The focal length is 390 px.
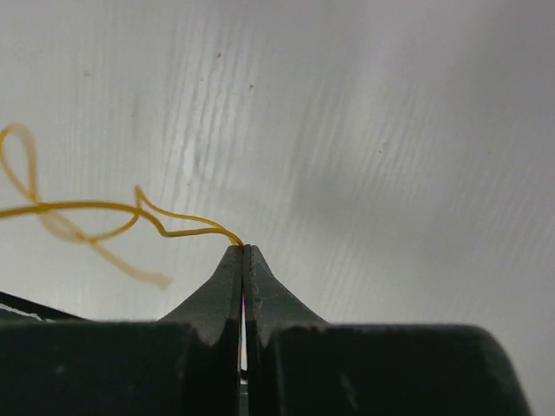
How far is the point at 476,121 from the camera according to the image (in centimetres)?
17.1

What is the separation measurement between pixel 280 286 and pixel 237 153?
102 mm

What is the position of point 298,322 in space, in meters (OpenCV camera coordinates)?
(0.004, 0.023, 0.077)

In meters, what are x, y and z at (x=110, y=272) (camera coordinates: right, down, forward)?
(-0.101, 0.039, 0.224)

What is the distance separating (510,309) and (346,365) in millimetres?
200

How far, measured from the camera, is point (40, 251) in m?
0.23

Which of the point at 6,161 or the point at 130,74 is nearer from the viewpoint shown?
the point at 130,74

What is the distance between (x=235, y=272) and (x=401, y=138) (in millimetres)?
107

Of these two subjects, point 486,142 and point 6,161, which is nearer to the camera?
point 486,142

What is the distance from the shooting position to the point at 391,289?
0.663 feet

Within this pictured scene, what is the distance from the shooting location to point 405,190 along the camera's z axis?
185mm

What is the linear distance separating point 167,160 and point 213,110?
3.6 cm

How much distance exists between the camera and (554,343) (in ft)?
0.66

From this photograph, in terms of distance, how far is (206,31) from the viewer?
173mm

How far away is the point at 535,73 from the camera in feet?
0.53

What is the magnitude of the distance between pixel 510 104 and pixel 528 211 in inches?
1.93

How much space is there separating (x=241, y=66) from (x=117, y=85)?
0.07 m

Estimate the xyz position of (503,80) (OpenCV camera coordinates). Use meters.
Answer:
(0.092, -0.052, 0.165)

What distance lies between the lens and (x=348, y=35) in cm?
16.7

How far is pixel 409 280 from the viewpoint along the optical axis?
0.654 ft

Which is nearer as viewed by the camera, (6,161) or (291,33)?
(291,33)
